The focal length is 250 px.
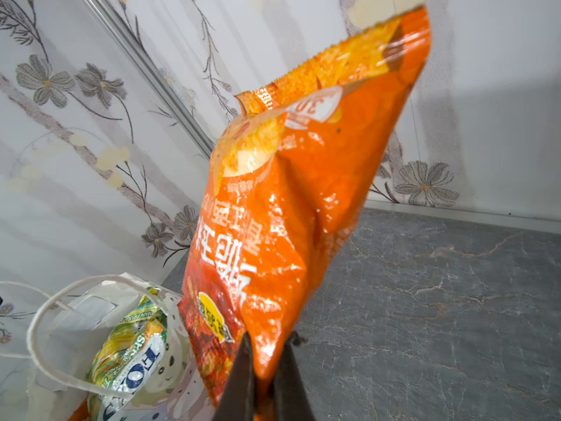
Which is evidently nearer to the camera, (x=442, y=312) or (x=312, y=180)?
(x=312, y=180)

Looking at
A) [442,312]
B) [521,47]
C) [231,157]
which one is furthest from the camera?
[442,312]

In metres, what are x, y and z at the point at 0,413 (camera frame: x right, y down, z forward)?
(-0.640, 0.433, 0.536)

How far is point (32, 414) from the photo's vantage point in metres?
0.246

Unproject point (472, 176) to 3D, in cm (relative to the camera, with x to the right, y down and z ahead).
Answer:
(29.9, -5.0, 40.9)

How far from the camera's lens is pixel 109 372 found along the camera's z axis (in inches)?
10.59

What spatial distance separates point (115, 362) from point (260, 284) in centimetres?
31.4

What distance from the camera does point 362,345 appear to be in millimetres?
377

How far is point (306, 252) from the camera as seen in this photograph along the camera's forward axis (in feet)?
0.227

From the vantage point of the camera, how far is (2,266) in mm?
507

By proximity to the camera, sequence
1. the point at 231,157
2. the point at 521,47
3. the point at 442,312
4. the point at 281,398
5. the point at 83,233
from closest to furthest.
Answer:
the point at 281,398
the point at 231,157
the point at 521,47
the point at 442,312
the point at 83,233

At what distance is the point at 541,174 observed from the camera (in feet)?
1.166

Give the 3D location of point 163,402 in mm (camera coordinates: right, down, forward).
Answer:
(-104, 158, 215)

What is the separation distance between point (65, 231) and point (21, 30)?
1.359 ft

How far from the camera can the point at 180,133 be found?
74.1 centimetres

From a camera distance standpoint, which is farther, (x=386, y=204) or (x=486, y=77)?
(x=386, y=204)

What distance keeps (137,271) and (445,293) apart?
0.738 meters

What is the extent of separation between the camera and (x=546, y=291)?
324 millimetres

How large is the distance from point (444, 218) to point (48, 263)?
2.796 ft

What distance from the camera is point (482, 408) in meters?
0.288

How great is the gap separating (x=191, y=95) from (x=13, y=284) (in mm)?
592

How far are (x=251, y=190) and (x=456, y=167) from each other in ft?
1.445

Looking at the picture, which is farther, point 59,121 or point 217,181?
point 59,121
